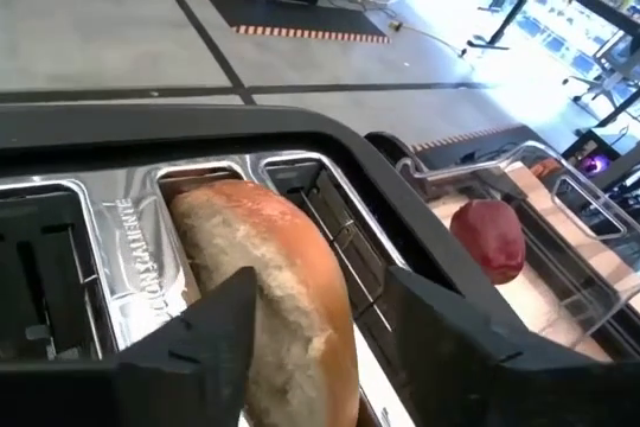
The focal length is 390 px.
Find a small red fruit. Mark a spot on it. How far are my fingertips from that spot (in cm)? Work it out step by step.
Where the fingertips would meet: pixel (321, 285), depth ≈ 11.0 cm
Small red fruit: pixel (486, 227), depth ≈ 37.3 cm
Ahead = object depth - fingertip depth = 37.3 - 11.0 = 26.3 cm
Right of the fingertips ≈ 18.6 cm
Down from the fingertips ≈ -1.0 cm
Straight-line distance = √(ahead² + right² + down²) = √(26.3² + 18.6² + (-1.0)²) = 32.2 cm
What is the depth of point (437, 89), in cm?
269.9
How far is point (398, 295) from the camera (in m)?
0.09
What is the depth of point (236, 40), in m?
2.23
